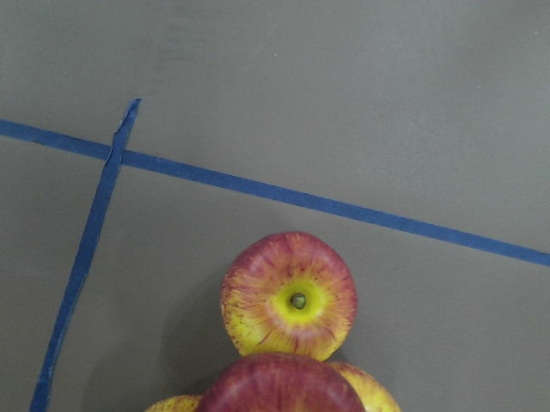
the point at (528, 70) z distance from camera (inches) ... 12
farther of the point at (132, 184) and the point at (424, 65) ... point at (424, 65)
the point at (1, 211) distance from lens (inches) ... 9
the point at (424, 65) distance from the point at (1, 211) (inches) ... 12
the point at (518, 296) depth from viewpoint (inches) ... 11
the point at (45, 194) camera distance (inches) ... 10
